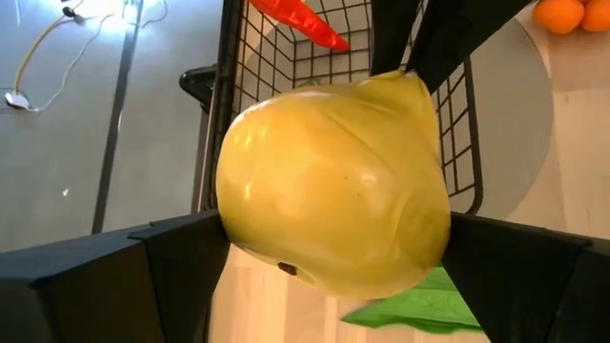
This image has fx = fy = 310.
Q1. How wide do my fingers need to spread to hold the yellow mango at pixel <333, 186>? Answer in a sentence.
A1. The true width of the yellow mango at pixel <333, 186> is 7 centimetres.

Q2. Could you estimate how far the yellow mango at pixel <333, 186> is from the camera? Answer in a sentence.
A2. The yellow mango at pixel <333, 186> is at a depth of 8 centimetres.

